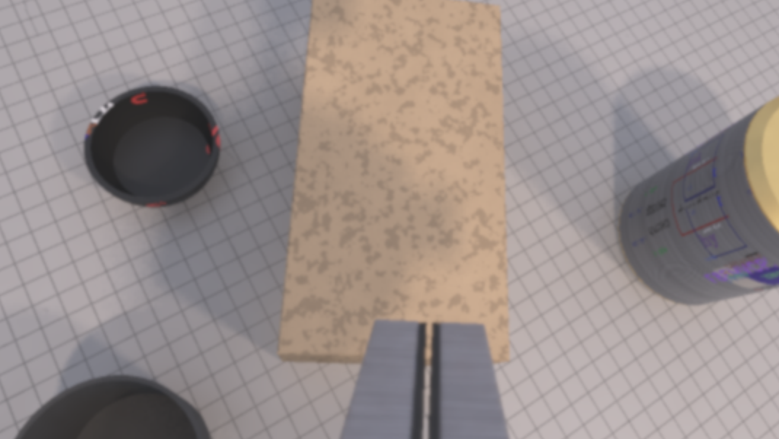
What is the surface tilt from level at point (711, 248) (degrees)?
90°.
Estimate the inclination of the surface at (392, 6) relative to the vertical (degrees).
90°.
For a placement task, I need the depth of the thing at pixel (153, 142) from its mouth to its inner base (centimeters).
1.9 cm.
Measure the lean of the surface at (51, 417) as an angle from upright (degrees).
6°.
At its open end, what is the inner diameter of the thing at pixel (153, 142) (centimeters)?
5.3 cm.
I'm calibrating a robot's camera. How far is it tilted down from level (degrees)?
73°.
